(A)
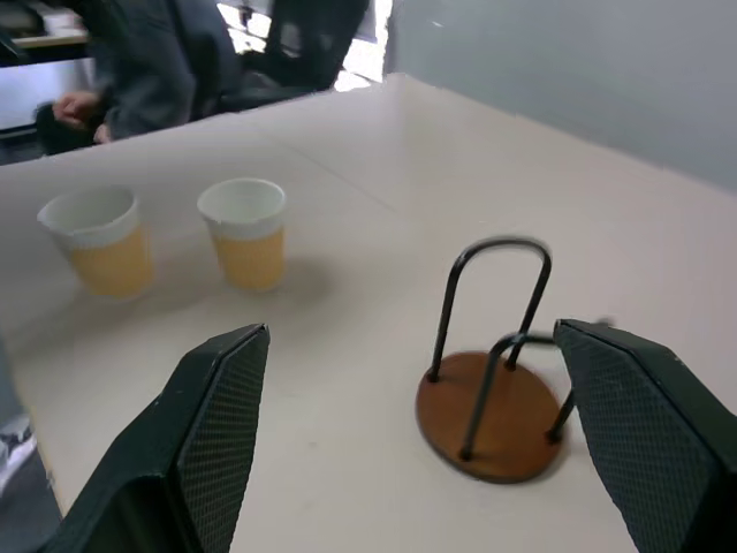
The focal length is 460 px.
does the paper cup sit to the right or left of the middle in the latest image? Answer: Left.
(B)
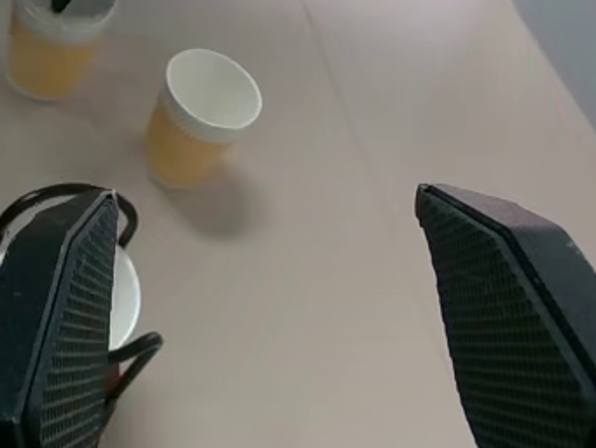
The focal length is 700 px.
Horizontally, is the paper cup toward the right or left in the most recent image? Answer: Left.
